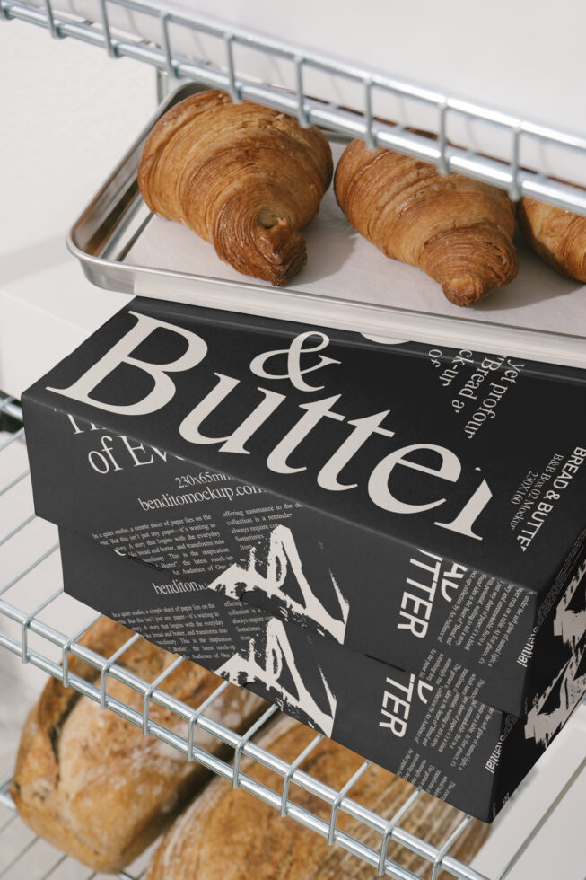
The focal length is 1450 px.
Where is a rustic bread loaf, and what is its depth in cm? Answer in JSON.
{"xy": [113, 756], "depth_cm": 93.0}
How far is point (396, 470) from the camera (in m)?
0.591
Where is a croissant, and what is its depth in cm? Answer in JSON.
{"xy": [237, 180], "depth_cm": 66.6}
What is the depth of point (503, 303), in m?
0.659
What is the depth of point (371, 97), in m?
0.509
